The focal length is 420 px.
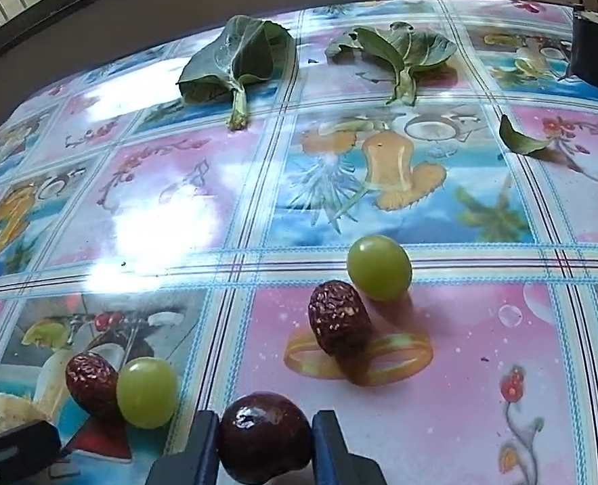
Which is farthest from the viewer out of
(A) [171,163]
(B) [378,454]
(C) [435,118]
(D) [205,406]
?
(A) [171,163]

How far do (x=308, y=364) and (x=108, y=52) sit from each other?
1.339 m

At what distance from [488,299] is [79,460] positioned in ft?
0.574

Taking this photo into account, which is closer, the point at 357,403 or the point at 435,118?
the point at 357,403

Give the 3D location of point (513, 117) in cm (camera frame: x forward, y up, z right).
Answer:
(23.5, 8.5, 13.7)

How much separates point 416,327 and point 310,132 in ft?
0.499

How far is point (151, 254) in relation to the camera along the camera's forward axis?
0.678ft

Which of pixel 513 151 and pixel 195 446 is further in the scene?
pixel 513 151

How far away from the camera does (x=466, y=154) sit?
21.4 cm

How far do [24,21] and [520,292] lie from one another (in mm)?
1685

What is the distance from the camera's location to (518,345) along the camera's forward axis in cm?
13.3

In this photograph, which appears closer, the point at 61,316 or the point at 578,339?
the point at 578,339

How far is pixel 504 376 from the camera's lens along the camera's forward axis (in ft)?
0.415

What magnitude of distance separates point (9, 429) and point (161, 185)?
0.568ft

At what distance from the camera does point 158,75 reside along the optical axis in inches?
15.78

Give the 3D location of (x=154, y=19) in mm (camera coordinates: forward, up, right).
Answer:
(1075, 691, -407)

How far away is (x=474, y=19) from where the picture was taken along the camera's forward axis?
0.340 m

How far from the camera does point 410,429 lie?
0.122 m

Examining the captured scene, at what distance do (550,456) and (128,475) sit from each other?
149 mm

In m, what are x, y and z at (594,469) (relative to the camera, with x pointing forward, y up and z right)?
(0.095, -0.066, 0.099)

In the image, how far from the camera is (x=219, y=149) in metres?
0.266

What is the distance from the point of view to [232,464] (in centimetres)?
10.0

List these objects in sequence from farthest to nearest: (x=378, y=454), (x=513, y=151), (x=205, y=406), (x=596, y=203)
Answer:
(x=513, y=151), (x=596, y=203), (x=205, y=406), (x=378, y=454)
